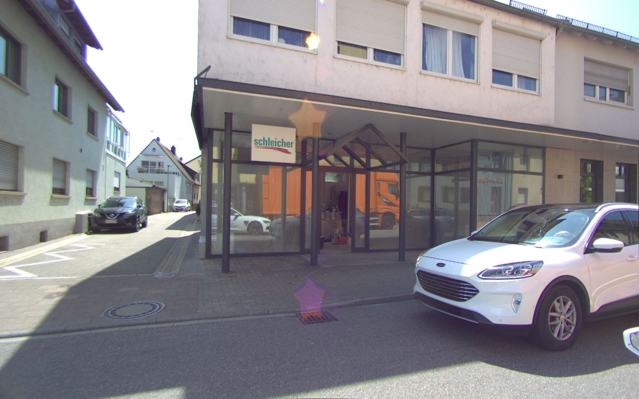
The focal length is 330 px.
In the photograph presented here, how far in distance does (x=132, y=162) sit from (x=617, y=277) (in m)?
51.4

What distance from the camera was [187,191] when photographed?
49.7m

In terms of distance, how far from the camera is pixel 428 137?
31.2 feet

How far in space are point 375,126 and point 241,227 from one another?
14.0 feet

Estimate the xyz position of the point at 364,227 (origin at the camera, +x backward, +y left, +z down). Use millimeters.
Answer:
(-9932, -1283, 743)

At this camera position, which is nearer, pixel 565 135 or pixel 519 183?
pixel 565 135

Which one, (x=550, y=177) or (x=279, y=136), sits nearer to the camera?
(x=279, y=136)

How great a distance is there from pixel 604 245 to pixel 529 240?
77 centimetres

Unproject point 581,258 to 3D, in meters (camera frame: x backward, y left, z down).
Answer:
(-3.84, -3.05, 0.64)

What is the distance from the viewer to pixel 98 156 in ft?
56.3

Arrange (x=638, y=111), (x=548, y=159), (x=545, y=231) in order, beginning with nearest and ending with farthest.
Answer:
(x=545, y=231) → (x=548, y=159) → (x=638, y=111)

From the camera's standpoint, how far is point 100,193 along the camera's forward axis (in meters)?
17.7

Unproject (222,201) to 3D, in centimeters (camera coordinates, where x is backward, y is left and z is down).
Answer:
(-858, 261, 0)

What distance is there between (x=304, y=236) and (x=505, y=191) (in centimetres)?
713

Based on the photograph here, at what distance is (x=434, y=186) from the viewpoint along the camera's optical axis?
1082 centimetres

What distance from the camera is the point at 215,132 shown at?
9.41m

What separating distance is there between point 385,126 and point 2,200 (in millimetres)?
10306

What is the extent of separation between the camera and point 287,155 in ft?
24.5

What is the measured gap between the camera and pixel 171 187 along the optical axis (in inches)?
1655

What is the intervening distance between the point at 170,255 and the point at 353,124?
19.4 feet

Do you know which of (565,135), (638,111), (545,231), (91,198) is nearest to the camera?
(545,231)

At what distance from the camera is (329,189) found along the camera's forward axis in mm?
18279

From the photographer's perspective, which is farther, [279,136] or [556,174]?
[556,174]
